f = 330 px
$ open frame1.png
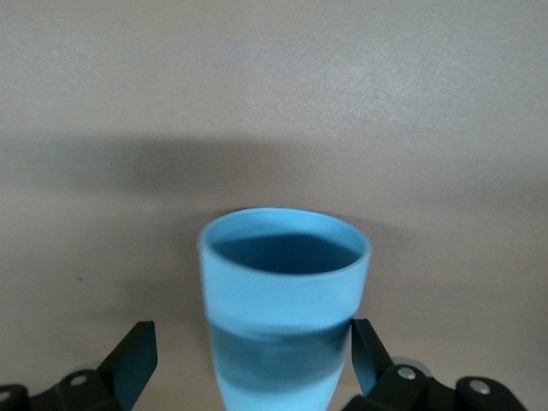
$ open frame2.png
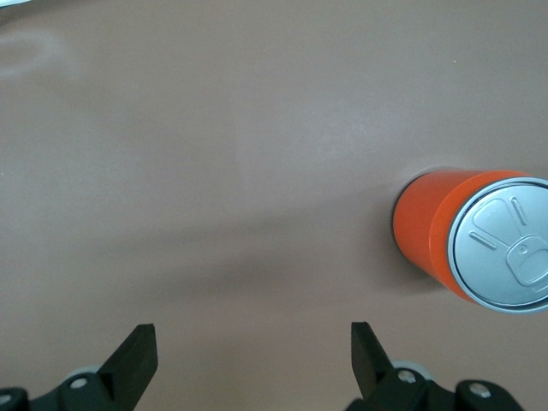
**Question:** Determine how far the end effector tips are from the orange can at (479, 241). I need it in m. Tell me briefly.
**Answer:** About 0.344 m.

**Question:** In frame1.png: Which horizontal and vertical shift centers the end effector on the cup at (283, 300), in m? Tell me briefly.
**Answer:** Move the gripper 0.014 m to the right and 0.025 m up.

